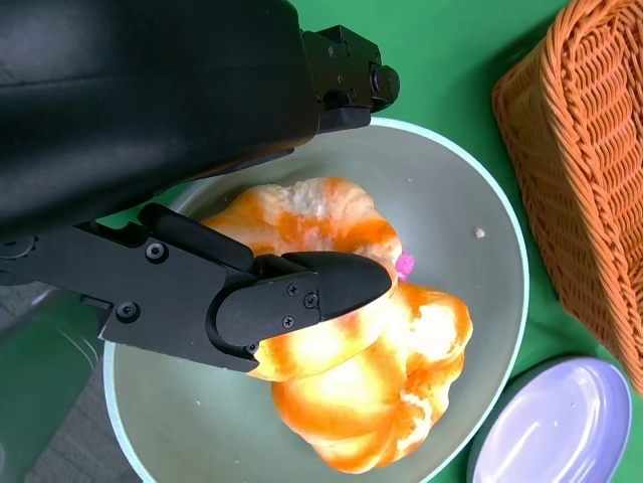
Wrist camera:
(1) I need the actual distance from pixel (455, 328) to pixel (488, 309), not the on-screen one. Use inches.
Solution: 2.0 in
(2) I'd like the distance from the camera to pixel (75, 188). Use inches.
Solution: 2.5 in
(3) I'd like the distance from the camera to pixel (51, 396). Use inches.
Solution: 12.5 in
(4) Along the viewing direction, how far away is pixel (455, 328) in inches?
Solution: 7.7 in
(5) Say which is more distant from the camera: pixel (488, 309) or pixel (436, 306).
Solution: Pixel (488, 309)
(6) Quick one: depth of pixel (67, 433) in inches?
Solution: 38.0 in
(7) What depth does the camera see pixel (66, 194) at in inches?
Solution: 2.5 in
